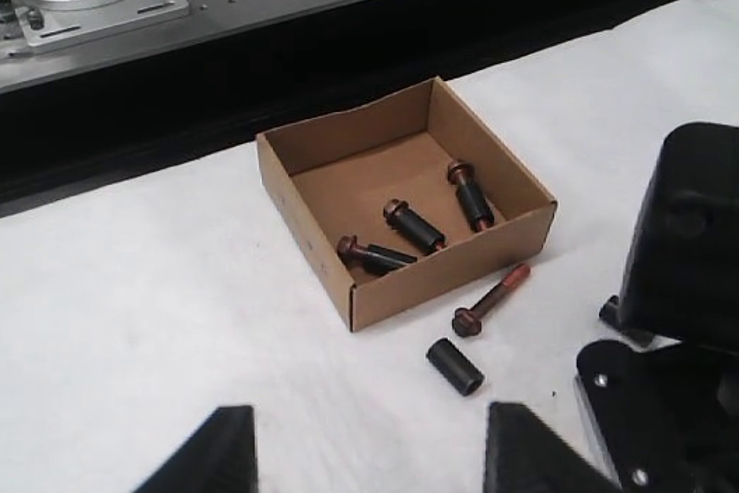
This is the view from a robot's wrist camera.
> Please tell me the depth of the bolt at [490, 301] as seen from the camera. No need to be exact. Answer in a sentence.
The bolt at [490, 301] lies at roughly 44cm from the camera.
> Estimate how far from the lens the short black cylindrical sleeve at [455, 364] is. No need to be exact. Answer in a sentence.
From the viewpoint of this photo, the short black cylindrical sleeve at [455, 364] is 41cm away.
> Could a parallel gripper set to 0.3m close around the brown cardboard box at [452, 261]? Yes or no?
yes
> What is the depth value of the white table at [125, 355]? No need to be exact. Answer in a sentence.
The camera is separated from the white table at [125, 355] by 43cm.
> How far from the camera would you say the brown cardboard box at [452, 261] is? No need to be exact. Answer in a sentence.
From the lens, the brown cardboard box at [452, 261] is about 43cm away.
